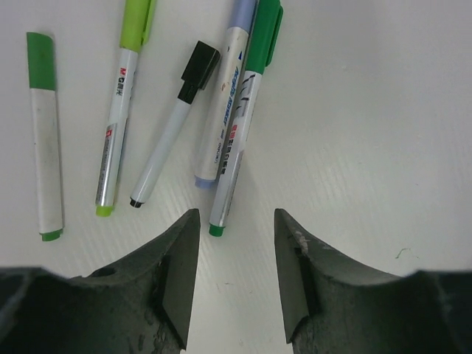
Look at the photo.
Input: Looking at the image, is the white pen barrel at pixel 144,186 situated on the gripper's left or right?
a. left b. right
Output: a
